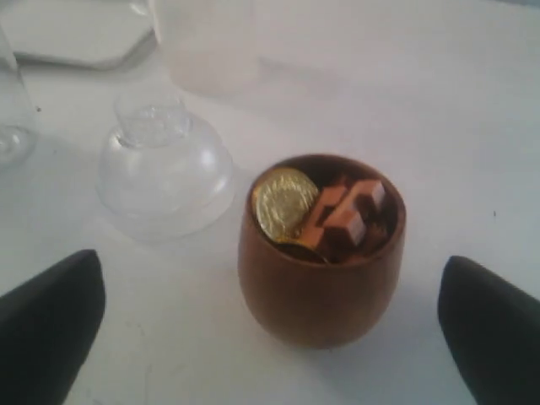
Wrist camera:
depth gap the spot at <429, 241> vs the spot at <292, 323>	7.7 centimeters.
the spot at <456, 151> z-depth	31.0 centimeters.
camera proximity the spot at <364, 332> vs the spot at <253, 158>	The spot at <364, 332>.
